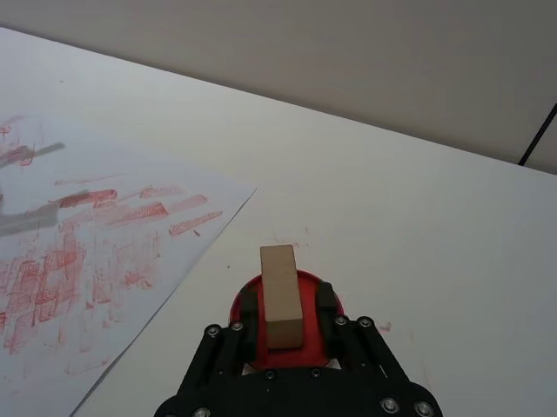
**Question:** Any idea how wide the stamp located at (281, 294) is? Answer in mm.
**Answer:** 16 millimetres.

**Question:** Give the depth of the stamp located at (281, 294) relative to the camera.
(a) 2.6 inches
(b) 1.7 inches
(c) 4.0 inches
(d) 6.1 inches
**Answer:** d

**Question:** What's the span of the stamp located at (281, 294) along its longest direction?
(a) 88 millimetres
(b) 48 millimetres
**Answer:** b

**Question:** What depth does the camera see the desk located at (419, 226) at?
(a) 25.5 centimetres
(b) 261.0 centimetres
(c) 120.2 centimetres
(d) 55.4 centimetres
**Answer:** a

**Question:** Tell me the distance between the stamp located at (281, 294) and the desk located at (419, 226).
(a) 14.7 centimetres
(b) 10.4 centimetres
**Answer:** a

